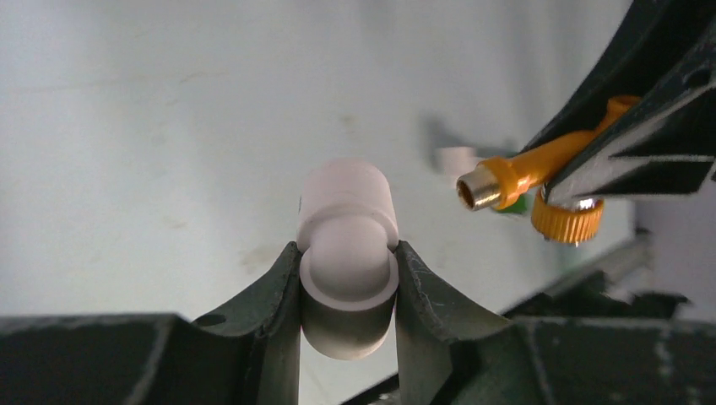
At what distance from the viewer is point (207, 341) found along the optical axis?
43 mm

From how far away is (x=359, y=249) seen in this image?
11.3cm

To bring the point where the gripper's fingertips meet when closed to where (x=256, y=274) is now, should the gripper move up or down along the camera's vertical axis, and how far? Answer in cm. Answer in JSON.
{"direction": "down", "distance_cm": 4.1}

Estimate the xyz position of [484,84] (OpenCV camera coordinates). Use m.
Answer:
(0.151, -0.145, 0.441)

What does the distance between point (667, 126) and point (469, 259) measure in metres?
0.288

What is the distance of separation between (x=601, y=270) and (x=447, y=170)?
427mm

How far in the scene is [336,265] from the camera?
111 millimetres

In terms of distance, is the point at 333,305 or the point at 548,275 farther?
the point at 548,275

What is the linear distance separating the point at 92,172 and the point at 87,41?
0.084 metres

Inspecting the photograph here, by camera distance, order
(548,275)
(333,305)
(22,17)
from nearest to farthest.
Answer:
1. (333,305)
2. (22,17)
3. (548,275)

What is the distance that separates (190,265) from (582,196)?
26.5 centimetres

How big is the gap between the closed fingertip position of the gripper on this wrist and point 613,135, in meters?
0.140

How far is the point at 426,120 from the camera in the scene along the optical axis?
393 millimetres

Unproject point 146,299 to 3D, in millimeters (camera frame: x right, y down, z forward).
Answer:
(-152, 68, 256)

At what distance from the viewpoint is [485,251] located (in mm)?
459

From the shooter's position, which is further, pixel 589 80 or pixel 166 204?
pixel 166 204

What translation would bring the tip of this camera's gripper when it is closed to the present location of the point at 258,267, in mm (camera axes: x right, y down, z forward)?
(-82, 36, 151)

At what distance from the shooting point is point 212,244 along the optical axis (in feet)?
0.915

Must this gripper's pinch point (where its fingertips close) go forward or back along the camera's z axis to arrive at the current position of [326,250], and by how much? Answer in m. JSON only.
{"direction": "back", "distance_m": 0.036}

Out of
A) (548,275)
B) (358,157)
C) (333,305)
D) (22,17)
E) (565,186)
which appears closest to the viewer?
(333,305)

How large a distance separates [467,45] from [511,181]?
11.73 inches

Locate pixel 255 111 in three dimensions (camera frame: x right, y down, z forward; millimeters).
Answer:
(-85, -74, 291)

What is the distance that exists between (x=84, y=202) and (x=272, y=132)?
13.8 cm

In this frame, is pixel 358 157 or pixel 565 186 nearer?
pixel 565 186

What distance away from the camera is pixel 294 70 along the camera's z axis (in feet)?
1.009

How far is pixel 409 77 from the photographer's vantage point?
0.376 meters

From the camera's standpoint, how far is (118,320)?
0.111 ft
